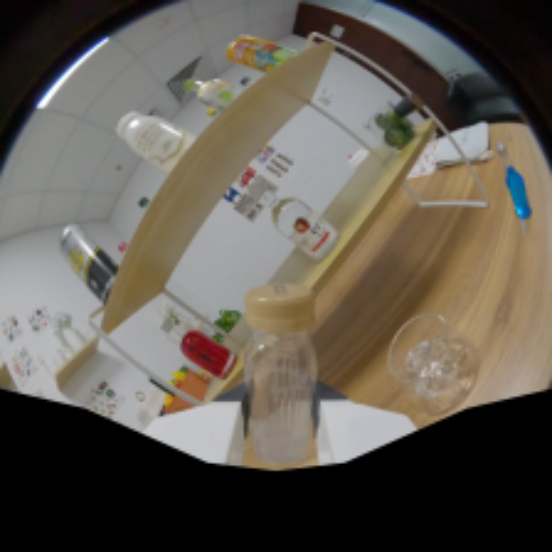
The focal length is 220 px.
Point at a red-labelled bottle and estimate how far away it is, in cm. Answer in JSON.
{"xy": [304, 227], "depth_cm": 19.8}
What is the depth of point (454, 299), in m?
0.196
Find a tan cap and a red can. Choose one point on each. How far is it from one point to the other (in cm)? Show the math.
Tan cap: pixel (282, 309), depth ≈ 8.3 cm
Red can: pixel (208, 351), depth ≈ 23.1 cm
Gap in the image plane ≈ 10.9 cm
Depth gap = 23.1 - 8.3 = 14.8 cm
Total distance = √(gap in the image plane² + depth gap²) = √(10.9² + 14.8²) = 18.4 cm
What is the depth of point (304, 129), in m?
1.759
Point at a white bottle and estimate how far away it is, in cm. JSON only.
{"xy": [154, 136], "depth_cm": 16.4}
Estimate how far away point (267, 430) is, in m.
0.094
